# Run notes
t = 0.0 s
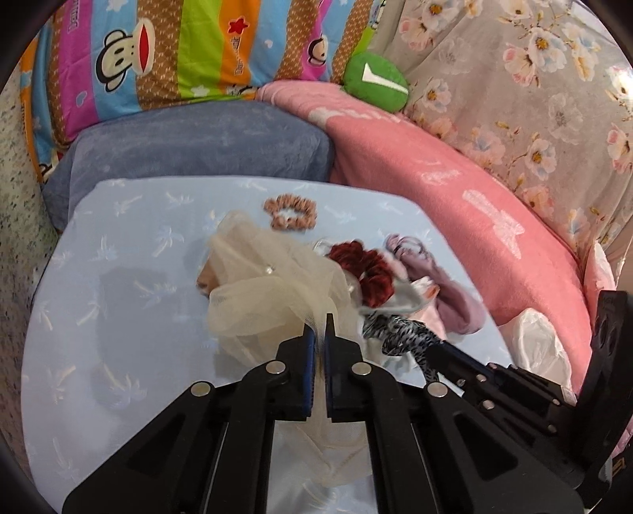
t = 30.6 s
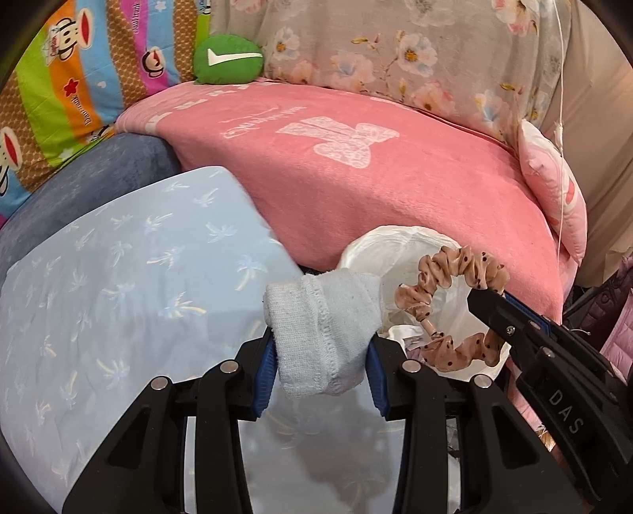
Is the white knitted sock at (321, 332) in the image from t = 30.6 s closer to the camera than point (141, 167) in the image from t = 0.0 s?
yep
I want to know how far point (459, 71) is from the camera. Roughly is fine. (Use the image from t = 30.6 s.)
~557 mm
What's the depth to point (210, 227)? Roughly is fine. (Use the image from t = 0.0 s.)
~290 mm
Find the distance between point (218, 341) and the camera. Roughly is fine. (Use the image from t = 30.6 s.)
~219 mm
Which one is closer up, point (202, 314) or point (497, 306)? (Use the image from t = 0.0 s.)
point (202, 314)
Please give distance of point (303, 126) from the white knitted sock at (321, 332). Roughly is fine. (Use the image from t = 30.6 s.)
~517 mm
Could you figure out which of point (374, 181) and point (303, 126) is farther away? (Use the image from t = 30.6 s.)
point (303, 126)
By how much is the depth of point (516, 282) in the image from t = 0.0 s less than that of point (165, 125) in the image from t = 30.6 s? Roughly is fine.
115 mm
